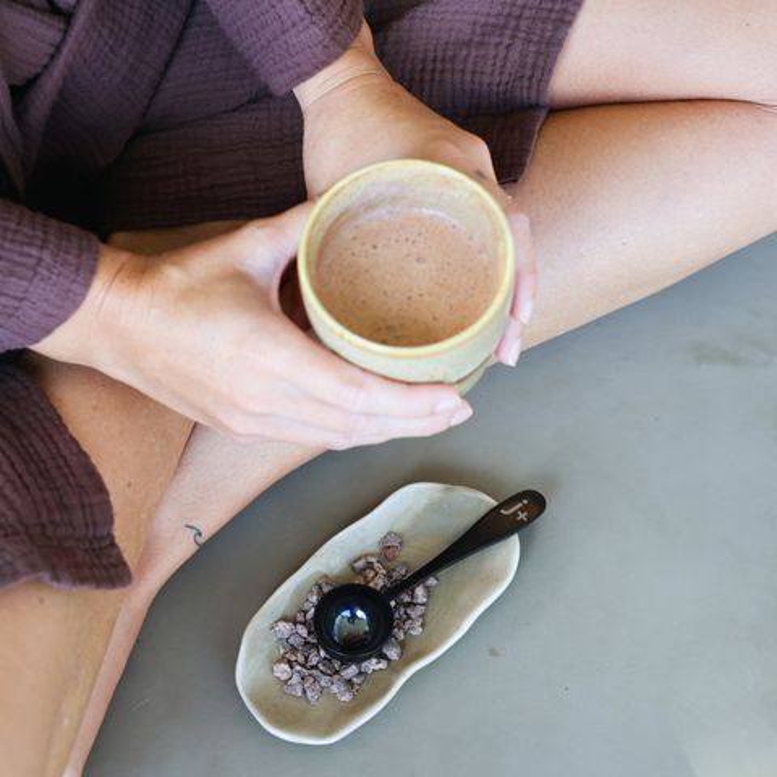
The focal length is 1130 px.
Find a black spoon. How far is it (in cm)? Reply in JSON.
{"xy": [373, 611], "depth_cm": 60.2}
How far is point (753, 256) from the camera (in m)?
0.768
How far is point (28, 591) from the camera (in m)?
0.486
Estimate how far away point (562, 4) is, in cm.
59.3
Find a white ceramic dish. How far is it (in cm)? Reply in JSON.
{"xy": [441, 622], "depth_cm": 61.2}
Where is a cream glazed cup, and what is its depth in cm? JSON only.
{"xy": [431, 199], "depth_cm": 43.7}
